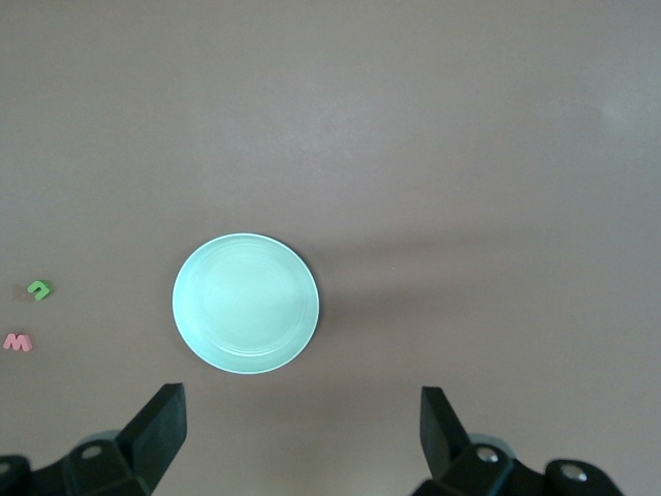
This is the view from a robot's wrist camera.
Q1. What forward advance puts the fingertips level with the pale green plate near column 245, row 303 in m? Number only.
A1. 0.394

Q2. How far do I need to slide sideways to line up with the pale green plate near column 245, row 303 in m?
A2. 0.109 to the left

